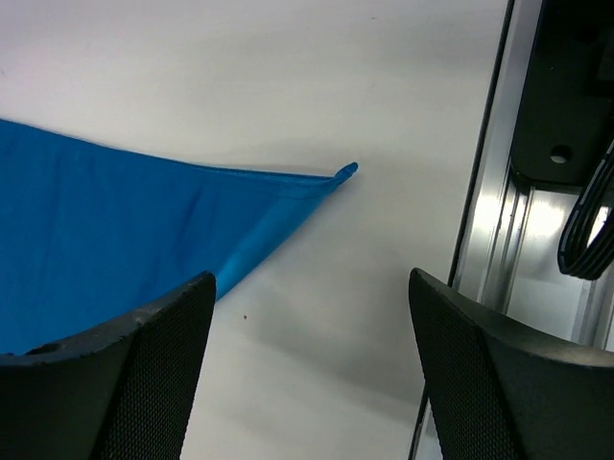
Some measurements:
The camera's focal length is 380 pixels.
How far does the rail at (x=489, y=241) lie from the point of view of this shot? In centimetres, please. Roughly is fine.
14 centimetres.
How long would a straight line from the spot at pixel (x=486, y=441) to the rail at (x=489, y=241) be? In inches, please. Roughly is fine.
3 inches.
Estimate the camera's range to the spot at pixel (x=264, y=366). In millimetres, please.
186 millimetres.
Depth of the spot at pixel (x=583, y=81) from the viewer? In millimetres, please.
124 millimetres.
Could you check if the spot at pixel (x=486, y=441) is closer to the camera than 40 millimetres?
Nope.
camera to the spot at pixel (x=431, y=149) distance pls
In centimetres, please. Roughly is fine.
16 centimetres.
